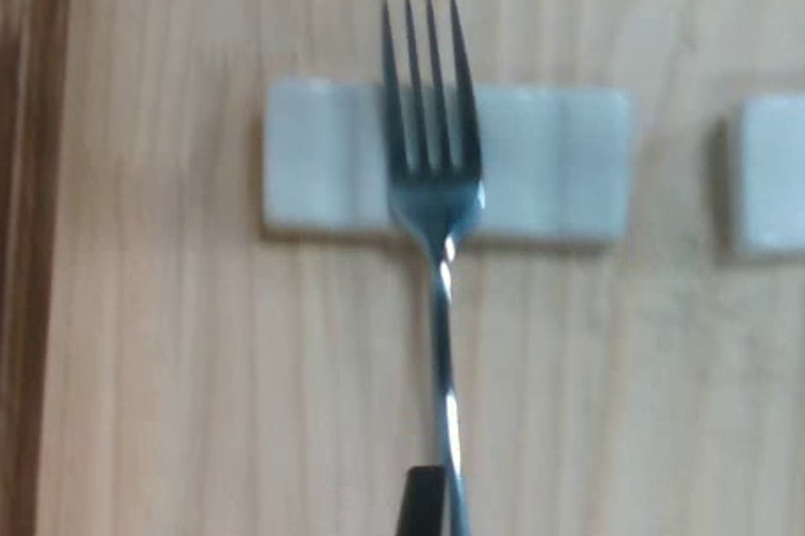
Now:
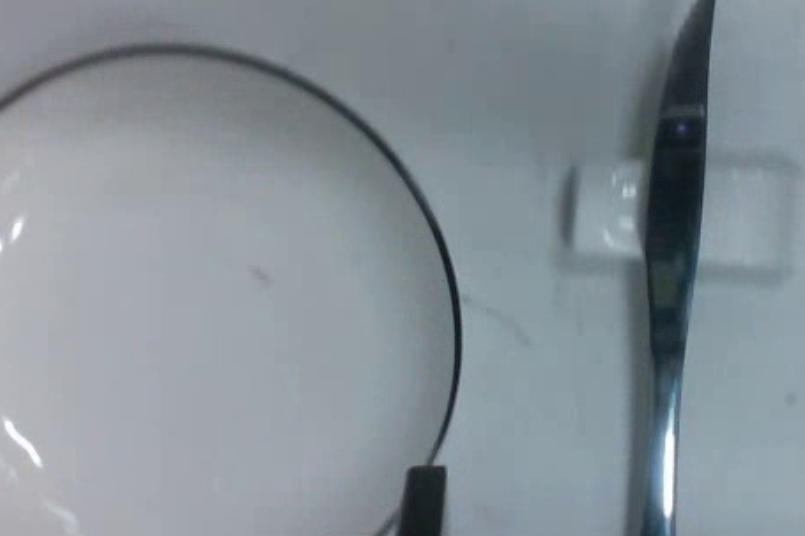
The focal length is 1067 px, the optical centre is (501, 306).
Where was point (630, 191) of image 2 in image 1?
out of view
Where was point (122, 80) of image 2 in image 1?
out of view
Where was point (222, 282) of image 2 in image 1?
out of view
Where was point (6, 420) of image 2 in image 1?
out of view
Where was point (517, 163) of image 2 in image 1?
out of view
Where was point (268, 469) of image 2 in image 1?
out of view
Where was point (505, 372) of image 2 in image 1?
out of view
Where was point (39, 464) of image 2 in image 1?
out of view
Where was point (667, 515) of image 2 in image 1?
out of view
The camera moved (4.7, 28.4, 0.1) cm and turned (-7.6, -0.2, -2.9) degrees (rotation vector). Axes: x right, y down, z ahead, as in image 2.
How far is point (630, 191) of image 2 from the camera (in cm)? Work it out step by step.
In image 1: out of view, so can't triangulate
Estimated depth ≈ 32.4 cm
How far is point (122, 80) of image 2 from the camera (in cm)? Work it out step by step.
In image 1: out of view, so can't triangulate
Estimated depth ≈ 33.8 cm
